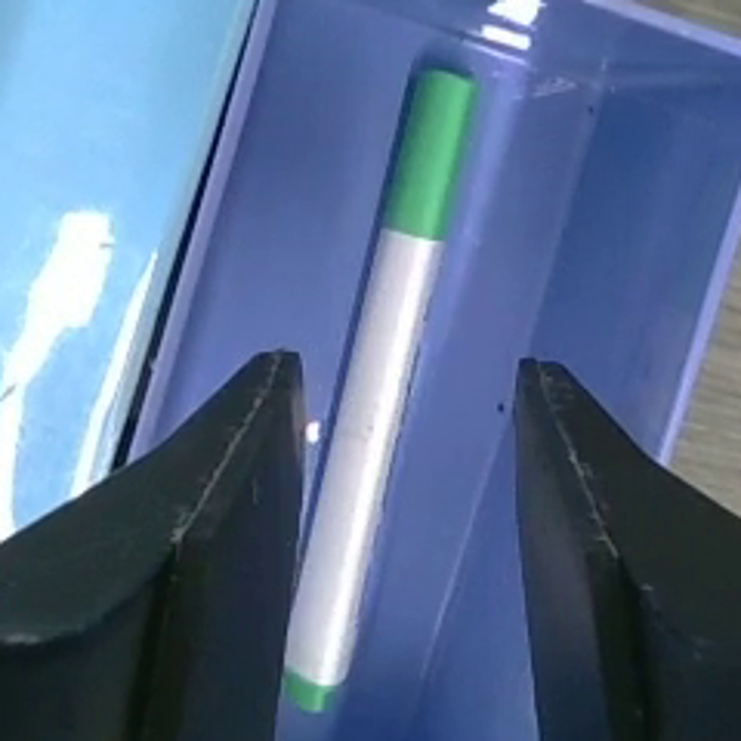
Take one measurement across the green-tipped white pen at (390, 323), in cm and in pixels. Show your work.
Physical size ≈ 12.1 cm
Endpoints: (304, 707), (447, 71)
Size in pixels = √((447 − 304)² + (707 − 71)²) = 652 px
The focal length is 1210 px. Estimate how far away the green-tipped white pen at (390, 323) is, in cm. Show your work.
Depth = focal length × physical size / size in pixels = 1210 × 12.1 / 652 = 22.5 cm
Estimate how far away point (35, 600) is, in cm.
7.2
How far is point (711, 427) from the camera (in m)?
0.250
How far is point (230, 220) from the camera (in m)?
0.229
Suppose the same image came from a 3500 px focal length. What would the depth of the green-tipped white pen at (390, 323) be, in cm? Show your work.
Depth = focal length × physical size / size in pixels = 3500 × 12.1 / 652 = 65.0 cm
